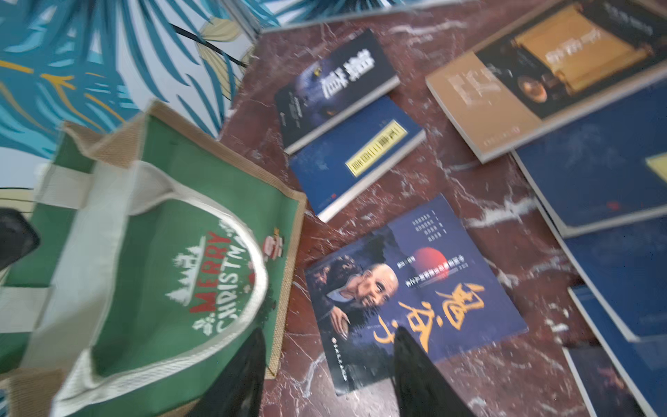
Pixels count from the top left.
What's the camera depth reading for the spot at (460, 333)?
A. 13 centimetres
B. 24 centimetres
B.
What's the camera depth reading for the spot at (59, 178)?
A. 25 centimetres
B. 37 centimetres
C. 16 centimetres
A.
What's the camera depth reading for the spot at (120, 113)?
A. 79 centimetres
B. 44 centimetres
B.
What's the camera depth reading for the spot at (562, 83)?
A. 45 centimetres
B. 137 centimetres
C. 78 centimetres
D. 26 centimetres
D.
What's the camera depth reading for the spot at (422, 54)?
A. 20 centimetres
B. 67 centimetres
C. 11 centimetres
D. 37 centimetres
D.
